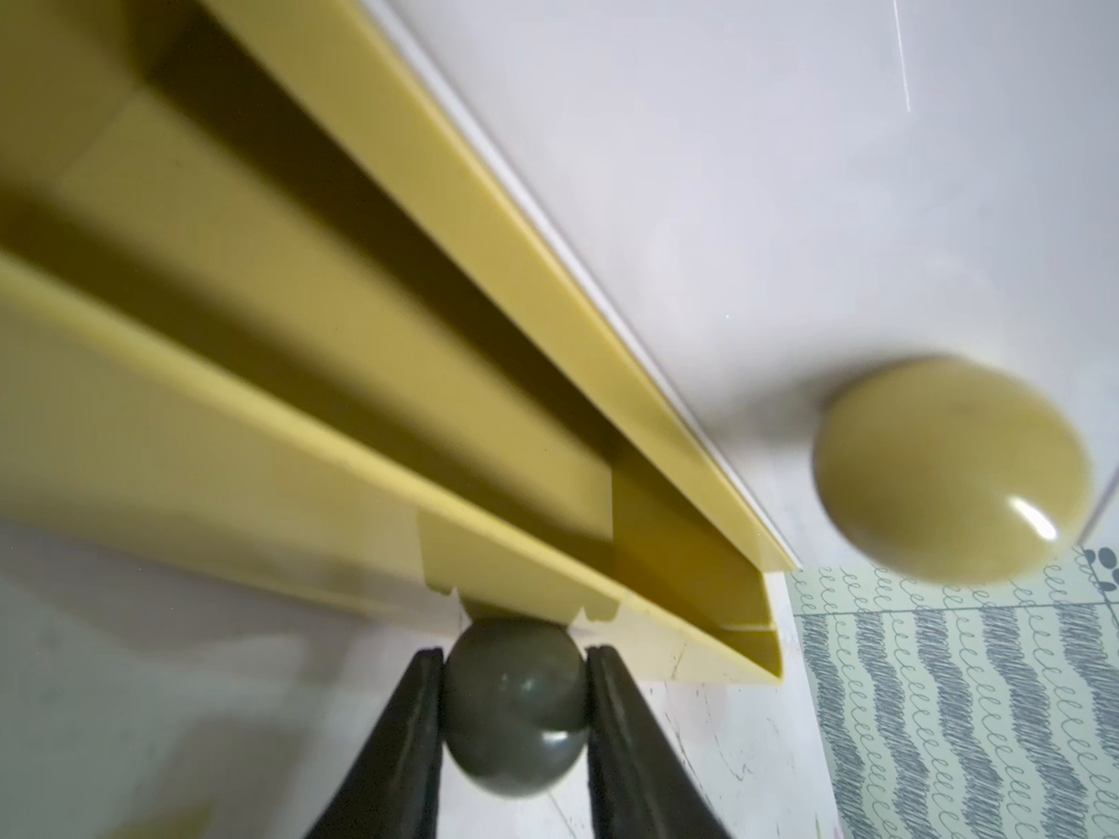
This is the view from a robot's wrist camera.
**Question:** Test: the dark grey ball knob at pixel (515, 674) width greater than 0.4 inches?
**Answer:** Yes

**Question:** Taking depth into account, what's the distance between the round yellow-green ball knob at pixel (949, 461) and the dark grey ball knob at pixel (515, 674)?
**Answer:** The distance is about 2.6 inches.

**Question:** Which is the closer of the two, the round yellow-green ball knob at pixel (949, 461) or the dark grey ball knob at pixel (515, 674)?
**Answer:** The round yellow-green ball knob is nearer the lens.

